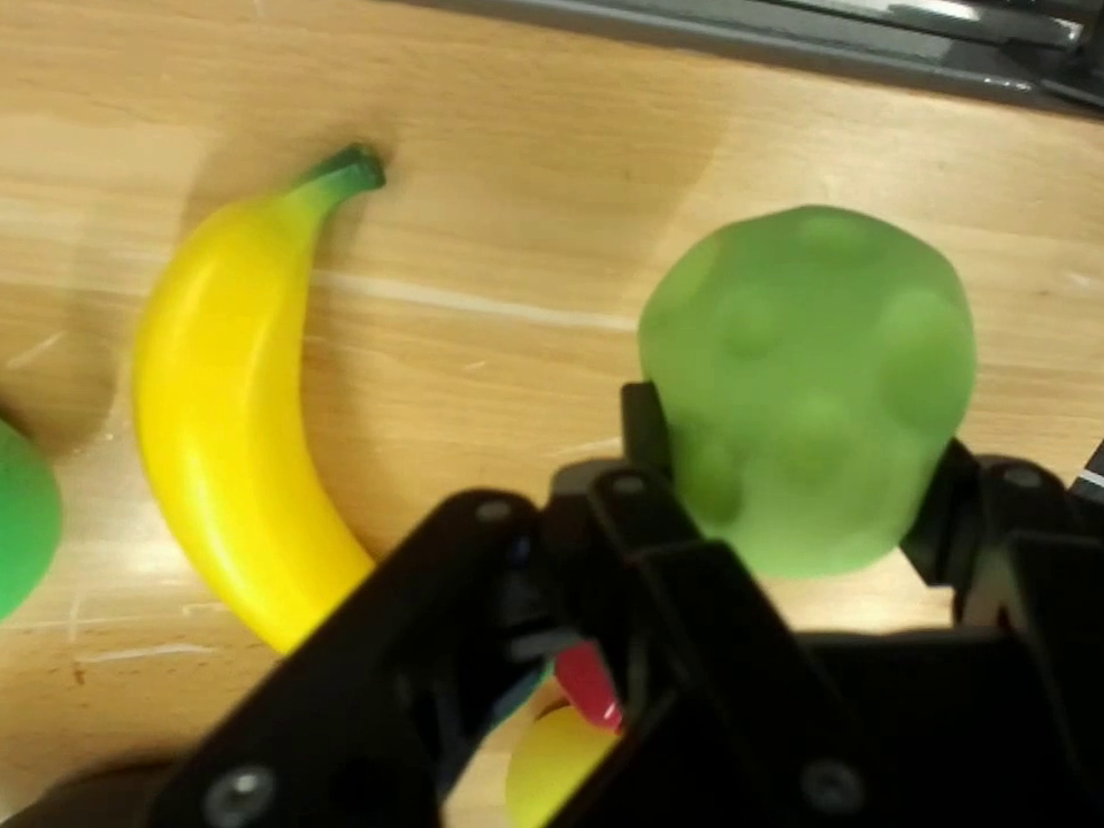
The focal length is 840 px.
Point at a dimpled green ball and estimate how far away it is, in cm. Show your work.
Location: (806, 320)
Edges: (771, 215), (868, 563)
Apparent size = √((868 - 771)² + (563 - 215)²) = 361 px
Physical size ≈ 6.1 cm
Distance = focal length · physical size / apparent size = 840 · 6.1 / 361 = 14.2 cm
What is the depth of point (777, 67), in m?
0.19
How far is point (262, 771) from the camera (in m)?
0.08
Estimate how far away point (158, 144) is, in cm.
18.1
